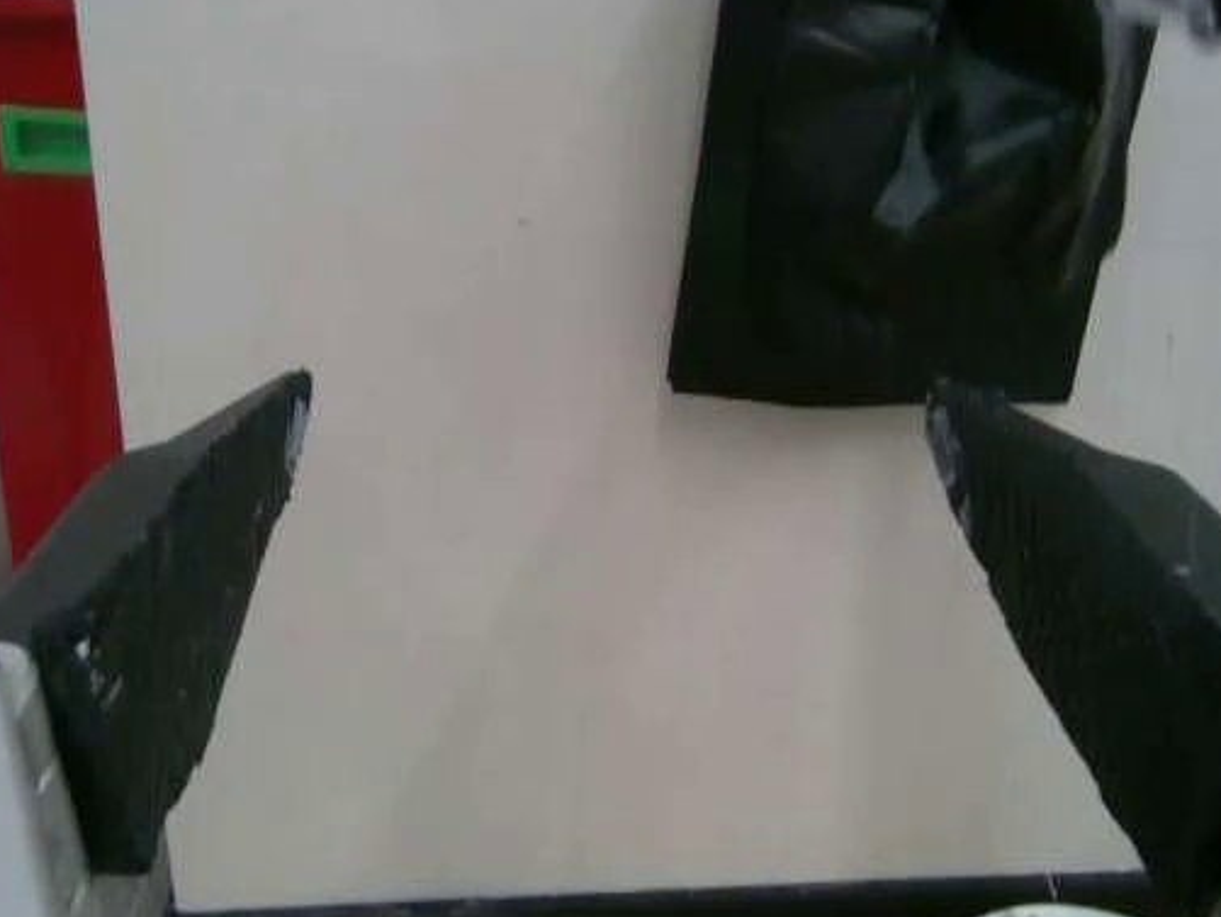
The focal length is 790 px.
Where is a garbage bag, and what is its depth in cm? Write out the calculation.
Pixel: (927, 86)
Edges: (712, 76), (1129, 133)
Span in pixels = √((1129 - 712)² + (133 - 76)²) = 421 px
Real span ≈ 27.0 cm
Depth = focal length · real span / span in pixels = 790 · 27.0 / 421 = 50.7 cm
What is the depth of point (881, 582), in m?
0.627
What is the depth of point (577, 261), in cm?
53.8
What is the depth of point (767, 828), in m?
0.682
